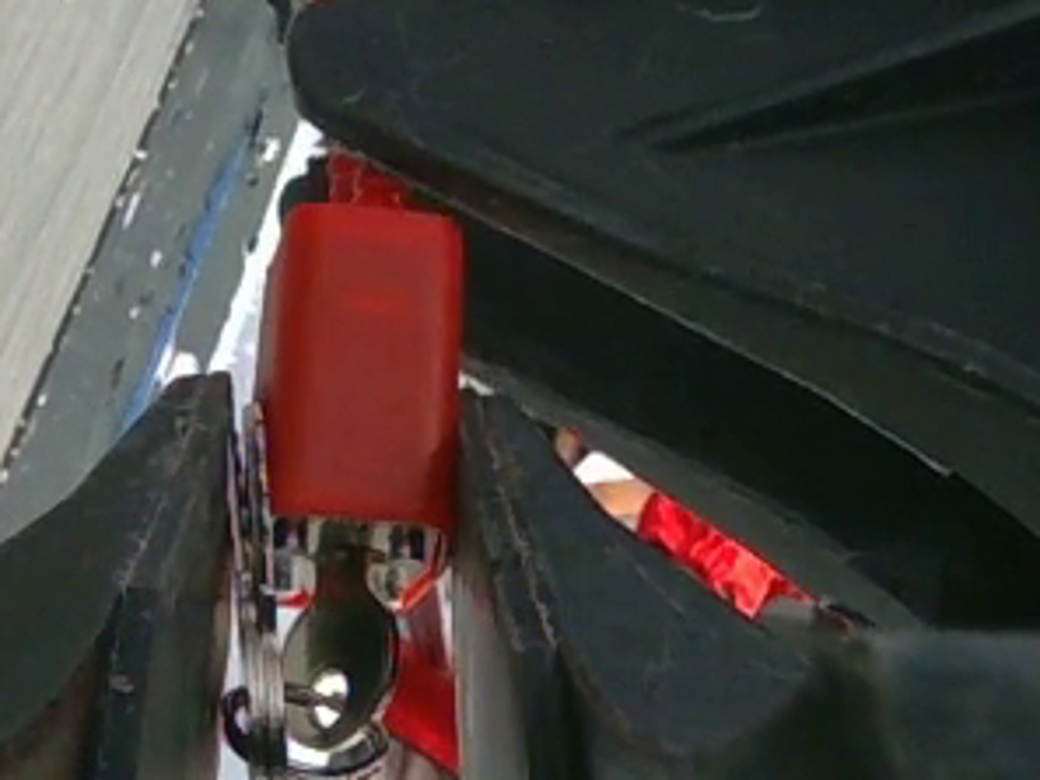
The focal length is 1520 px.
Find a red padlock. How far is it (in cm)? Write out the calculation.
Pixel: (365, 341)
Edge pixels: (270, 357), (455, 370)
Size in pixels = √((455 - 270)² + (370 - 357)²) = 185 px
True size ≈ 1.7 cm
Distance from the camera = focal length · true size / size in pixels = 1520 · 1.7 / 185 = 14.0 cm
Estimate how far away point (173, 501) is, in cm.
10.5
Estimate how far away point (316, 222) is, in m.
0.144
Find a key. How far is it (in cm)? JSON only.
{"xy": [316, 666], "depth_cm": 12.9}
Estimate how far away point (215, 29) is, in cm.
42.4
